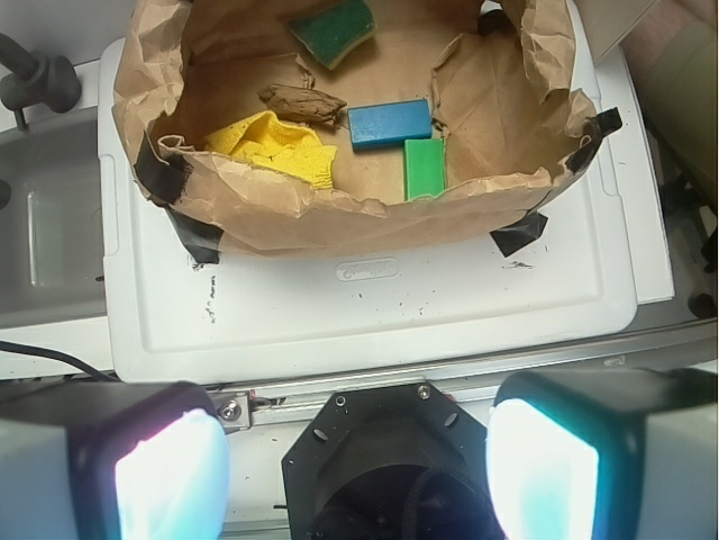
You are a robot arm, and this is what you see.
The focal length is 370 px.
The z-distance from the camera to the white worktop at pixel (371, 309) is 0.284 meters.
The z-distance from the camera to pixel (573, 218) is 0.284 meters.
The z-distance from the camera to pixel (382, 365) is 0.281 meters.
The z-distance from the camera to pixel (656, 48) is 0.380 meters.
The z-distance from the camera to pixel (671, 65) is 0.371 meters.
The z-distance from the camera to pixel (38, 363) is 0.302 meters.
